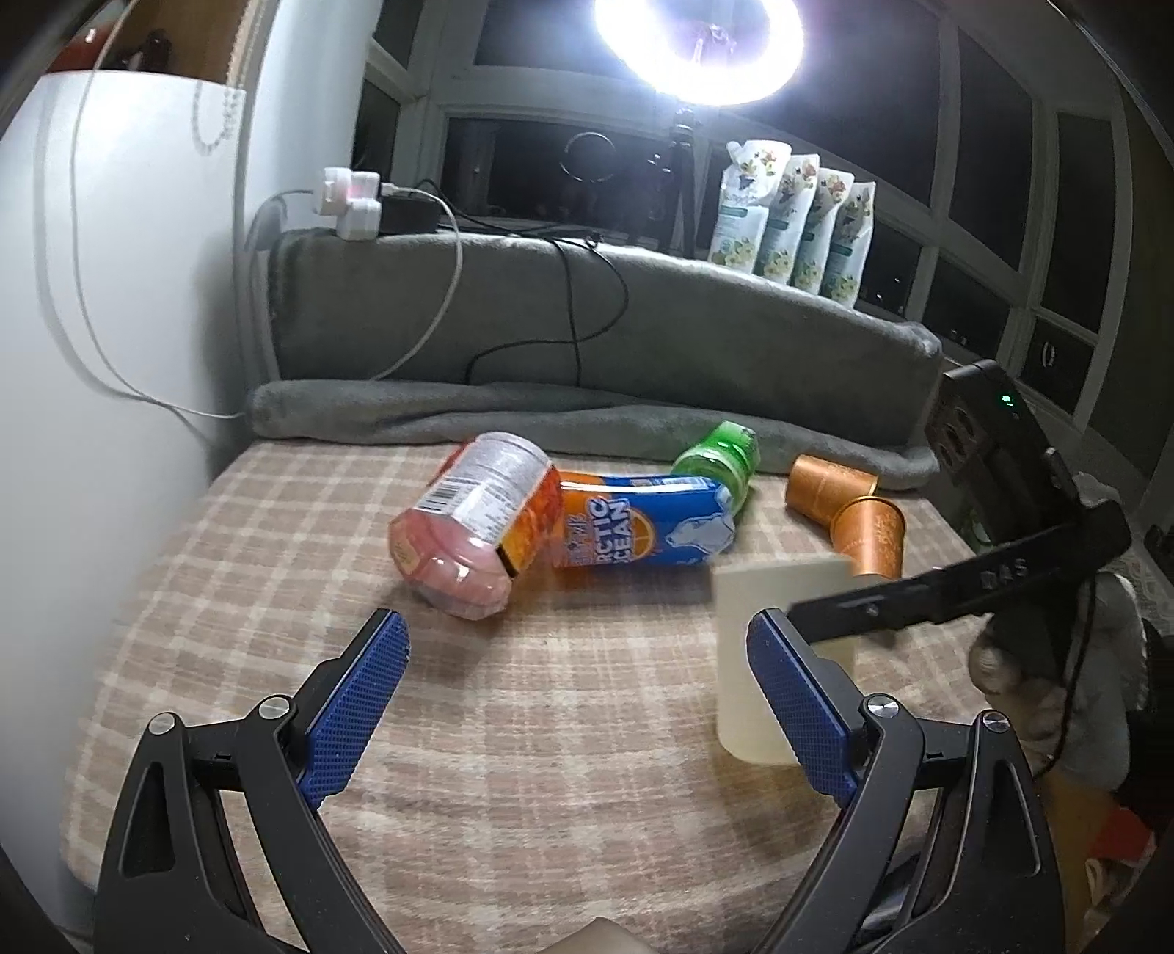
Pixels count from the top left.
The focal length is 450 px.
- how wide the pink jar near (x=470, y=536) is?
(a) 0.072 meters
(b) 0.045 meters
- (a)
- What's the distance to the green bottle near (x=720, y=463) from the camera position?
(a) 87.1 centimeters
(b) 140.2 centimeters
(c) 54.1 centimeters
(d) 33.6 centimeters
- (d)
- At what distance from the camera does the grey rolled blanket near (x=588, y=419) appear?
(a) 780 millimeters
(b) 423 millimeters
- (b)
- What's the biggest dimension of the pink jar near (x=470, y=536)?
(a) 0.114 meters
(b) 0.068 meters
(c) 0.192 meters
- (a)
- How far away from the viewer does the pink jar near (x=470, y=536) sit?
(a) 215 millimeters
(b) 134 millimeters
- (a)
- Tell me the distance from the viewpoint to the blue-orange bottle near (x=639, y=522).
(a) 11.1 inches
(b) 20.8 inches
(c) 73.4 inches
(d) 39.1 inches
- (a)
